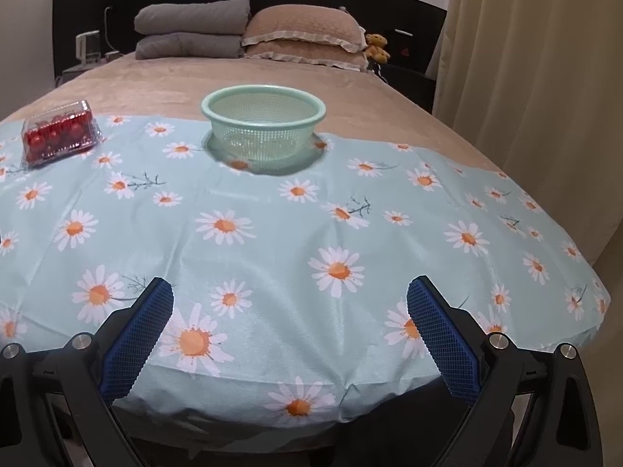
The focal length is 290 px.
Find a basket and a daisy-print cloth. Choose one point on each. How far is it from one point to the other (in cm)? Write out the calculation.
Basket: at (264, 125), depth ≈ 39.5 cm
Daisy-print cloth: at (291, 331), depth ≈ 23.5 cm
Gap in the image plane ≈ 21.8 cm
Depth gap = 39.5 - 23.5 = 16.0 cm
Straight-line distance = sqrt(gap in the image plane^2 + depth gap^2) = sqrt(21.8^2 + 16.0^2) = 27.0 cm
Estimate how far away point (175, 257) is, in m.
0.276
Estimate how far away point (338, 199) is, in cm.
40.1
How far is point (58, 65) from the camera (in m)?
1.653
